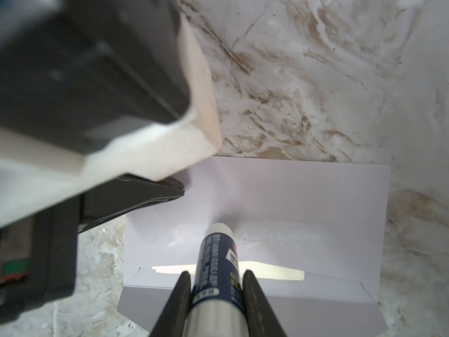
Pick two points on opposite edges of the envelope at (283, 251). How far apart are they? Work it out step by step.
Physical span ≈ 22.1 cm
Opposite edges: (124, 243), (381, 257)
Span in pixels = √((381 − 124)² + (257 − 243)²) = 257 px
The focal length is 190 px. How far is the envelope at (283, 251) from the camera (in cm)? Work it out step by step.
Depth = focal length × physical span / span in pixels = 190 × 22.1 / 257 = 16.3 cm
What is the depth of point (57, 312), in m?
0.174
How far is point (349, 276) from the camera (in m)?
0.166
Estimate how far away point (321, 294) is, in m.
0.167
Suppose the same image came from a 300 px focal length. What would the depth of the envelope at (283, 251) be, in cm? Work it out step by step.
Depth = focal length × physical span / span in pixels = 300 × 22.1 / 257 = 25.8 cm
